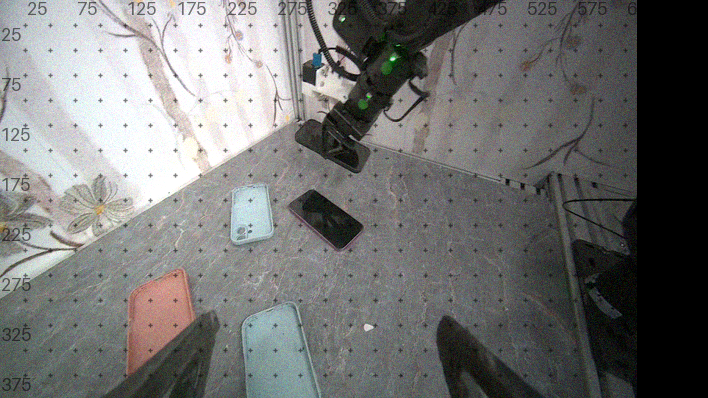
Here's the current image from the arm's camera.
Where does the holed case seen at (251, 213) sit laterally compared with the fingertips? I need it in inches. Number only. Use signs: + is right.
-5.7

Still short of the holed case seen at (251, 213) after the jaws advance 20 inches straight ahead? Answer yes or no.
No

